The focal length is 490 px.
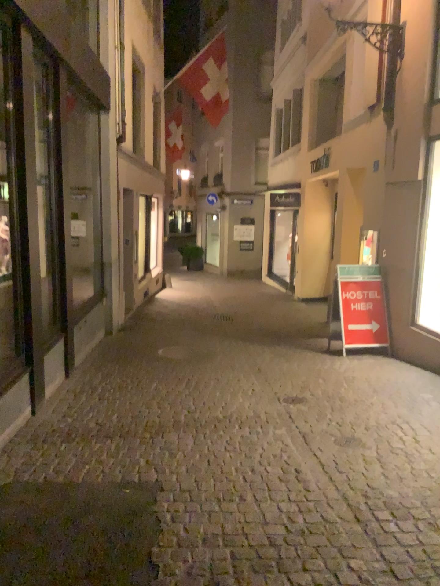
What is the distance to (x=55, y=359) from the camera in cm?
472

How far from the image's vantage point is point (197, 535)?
243 centimetres

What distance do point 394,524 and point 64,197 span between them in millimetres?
3976

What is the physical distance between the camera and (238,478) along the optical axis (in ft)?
9.98

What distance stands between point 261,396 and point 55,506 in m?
2.37

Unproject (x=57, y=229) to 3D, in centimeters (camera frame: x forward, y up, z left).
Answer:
(475, 56, 157)

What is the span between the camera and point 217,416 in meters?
4.09

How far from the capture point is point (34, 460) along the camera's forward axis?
10.4ft

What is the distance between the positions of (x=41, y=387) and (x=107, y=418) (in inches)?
30.1

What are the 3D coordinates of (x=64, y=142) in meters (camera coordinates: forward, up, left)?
(4.85, 1.43, 1.53)

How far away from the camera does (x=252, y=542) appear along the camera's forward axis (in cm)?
240

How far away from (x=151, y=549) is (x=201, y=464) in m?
0.92

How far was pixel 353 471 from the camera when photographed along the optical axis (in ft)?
10.5

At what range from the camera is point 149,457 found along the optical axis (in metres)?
3.27

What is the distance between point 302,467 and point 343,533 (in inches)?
28.9

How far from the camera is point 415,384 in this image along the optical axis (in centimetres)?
491

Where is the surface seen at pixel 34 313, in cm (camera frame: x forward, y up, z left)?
(403, -22, 152)
